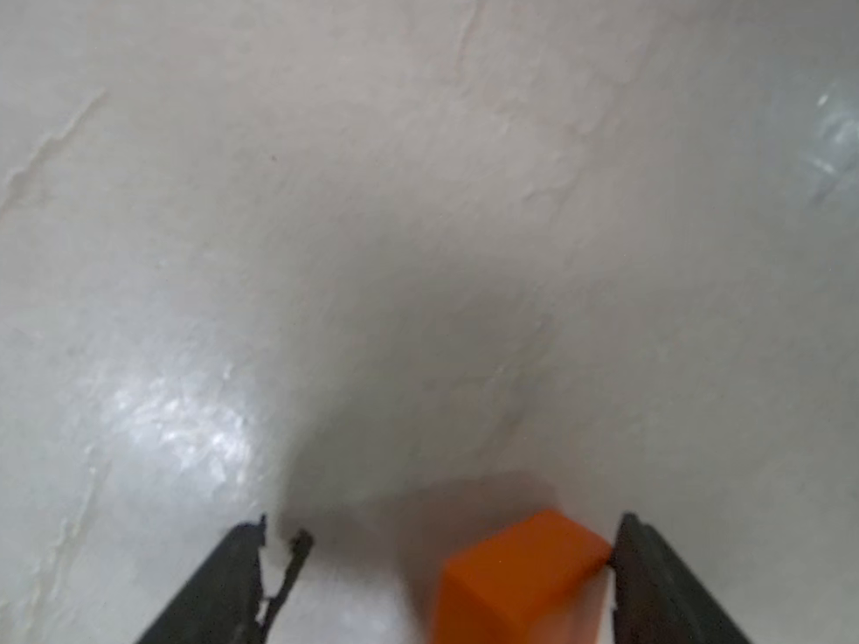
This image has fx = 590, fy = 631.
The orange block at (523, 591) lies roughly 0.7 inches from the fingertips.
